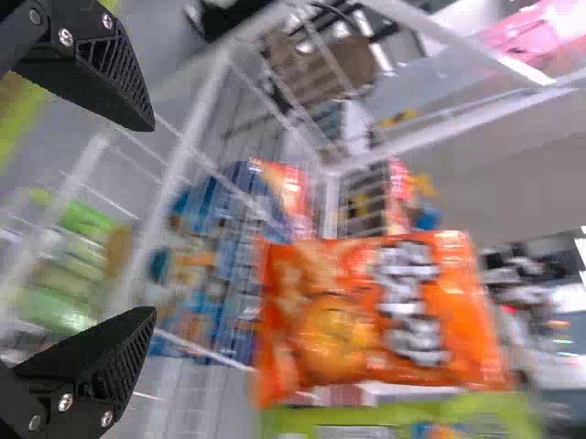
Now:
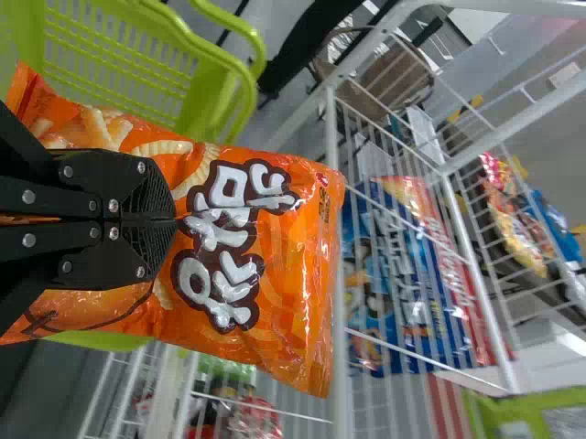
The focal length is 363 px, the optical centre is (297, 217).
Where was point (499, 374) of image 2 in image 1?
hidden
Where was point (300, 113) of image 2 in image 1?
[191, 67]
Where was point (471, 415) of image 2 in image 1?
[260, 420]
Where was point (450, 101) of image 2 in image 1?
[386, 106]
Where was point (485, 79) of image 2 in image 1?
[422, 94]
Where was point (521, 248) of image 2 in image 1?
hidden
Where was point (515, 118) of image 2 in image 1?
[406, 137]
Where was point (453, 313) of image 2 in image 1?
hidden
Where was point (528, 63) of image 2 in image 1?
[460, 92]
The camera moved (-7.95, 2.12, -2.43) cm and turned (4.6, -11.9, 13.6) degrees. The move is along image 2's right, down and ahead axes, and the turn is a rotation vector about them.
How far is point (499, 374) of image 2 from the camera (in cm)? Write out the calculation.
In image 1: hidden, so can't triangulate
Depth by eye ~ 39.3 cm
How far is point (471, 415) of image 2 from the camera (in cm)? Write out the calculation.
In image 1: (260, 420)
Lens distortion: small
Corrected for the turn = (260, 420) rotated by (-4.6, 11.9, -13.6) degrees = (391, 457)
Shift in x = 391 - 471 = -80 px
Pixels from centre = 391 - 297 = 94 px
Depth = (focal length * move right - pixels from centre * move ahead) / shift = (363 * (-7.95) - 94 * (-2.43)) / (-80) = (-2885.85 - (-228.42)) / (-80) = -2657.43 / (-80) = 33.2 cm
